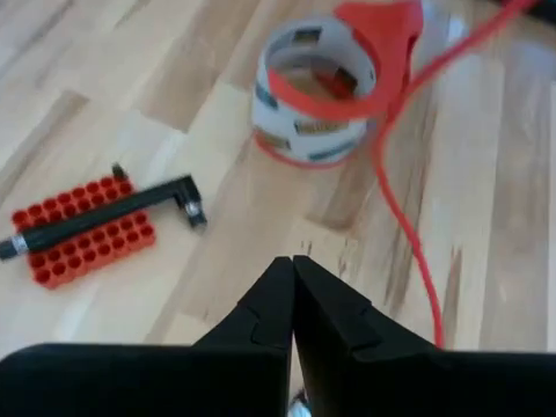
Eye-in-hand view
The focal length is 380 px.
How distant is pixel (200, 154) from pixel (434, 86)? I need it in millimeters.
Answer: About 204 mm
From the camera, how far is the studded red block located at (101, 248)? I need it in millimeters.
Answer: About 193 mm
From the studded red block located at (101, 248), how far is pixel (316, 56)? I need it in millimeters.
Answer: About 193 mm
